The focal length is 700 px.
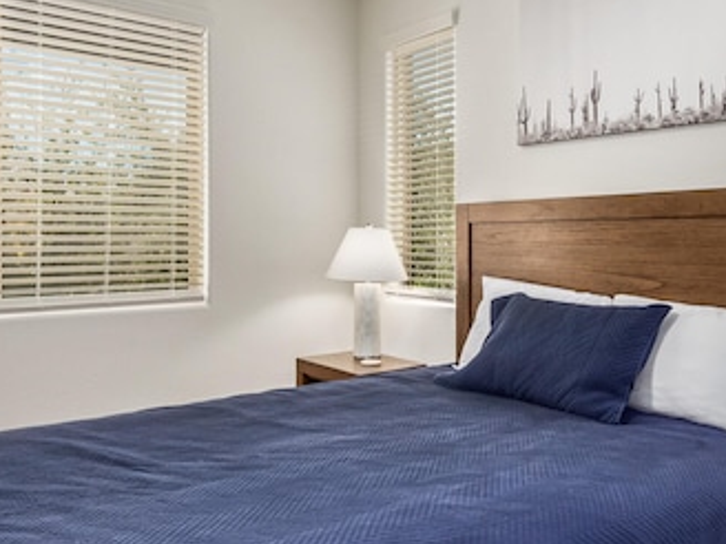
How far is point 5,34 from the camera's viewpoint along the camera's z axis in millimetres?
3043

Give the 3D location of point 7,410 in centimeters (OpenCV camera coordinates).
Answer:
(-146, 56, 306)

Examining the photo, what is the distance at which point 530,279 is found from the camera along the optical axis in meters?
2.90

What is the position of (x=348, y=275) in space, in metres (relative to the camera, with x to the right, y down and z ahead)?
(-0.06, 0.01, 3.42)

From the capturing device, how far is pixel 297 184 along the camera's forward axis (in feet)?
12.8

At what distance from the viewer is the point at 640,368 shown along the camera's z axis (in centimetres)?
209

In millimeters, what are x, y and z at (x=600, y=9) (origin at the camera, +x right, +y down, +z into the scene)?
(927, -1020, 2628)

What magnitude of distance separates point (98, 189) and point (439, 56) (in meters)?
1.78

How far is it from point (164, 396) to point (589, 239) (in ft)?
6.95

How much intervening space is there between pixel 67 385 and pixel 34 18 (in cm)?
160

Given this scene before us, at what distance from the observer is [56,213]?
10.5 feet

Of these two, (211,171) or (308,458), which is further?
(211,171)

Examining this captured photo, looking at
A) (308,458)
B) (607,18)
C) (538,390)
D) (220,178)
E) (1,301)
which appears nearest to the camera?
(308,458)

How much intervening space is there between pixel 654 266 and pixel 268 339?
211 centimetres

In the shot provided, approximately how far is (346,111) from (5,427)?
2.33 meters

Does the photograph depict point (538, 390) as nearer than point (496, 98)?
Yes

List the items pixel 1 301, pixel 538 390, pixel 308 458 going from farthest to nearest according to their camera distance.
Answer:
pixel 1 301
pixel 538 390
pixel 308 458

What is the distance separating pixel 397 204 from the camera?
12.8 feet

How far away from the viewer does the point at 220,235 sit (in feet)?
11.9

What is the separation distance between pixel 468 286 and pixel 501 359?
88cm

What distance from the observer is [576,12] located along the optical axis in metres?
2.73

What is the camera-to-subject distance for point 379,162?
13.0 ft
